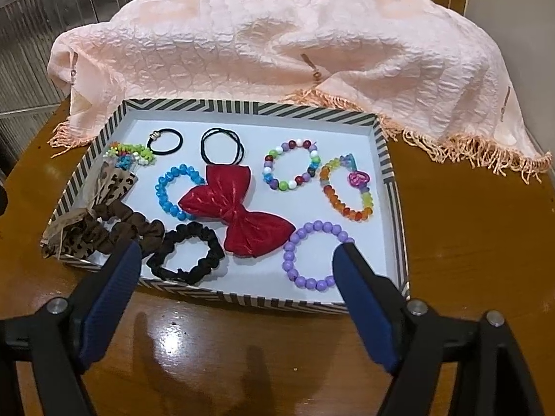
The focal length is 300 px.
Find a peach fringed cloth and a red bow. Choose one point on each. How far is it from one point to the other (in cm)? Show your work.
Peach fringed cloth: pixel (243, 24), depth: about 37.6 cm
Red bow: pixel (254, 233), depth: about 25.9 cm
Offset across the image: about 25.3 cm
Depth offset = 37.6 - 25.9 = 11.7 cm
Straight-line distance = sqrt(offset across the image^2 + depth offset^2) = sqrt(25.3^2 + 11.7^2) = 27.9 cm
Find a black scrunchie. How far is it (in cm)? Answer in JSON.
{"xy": [194, 229], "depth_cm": 27.0}
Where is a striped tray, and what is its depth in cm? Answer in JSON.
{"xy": [254, 282], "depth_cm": 24.6}
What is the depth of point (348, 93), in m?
0.388
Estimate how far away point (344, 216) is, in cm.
28.1
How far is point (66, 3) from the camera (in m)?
0.633
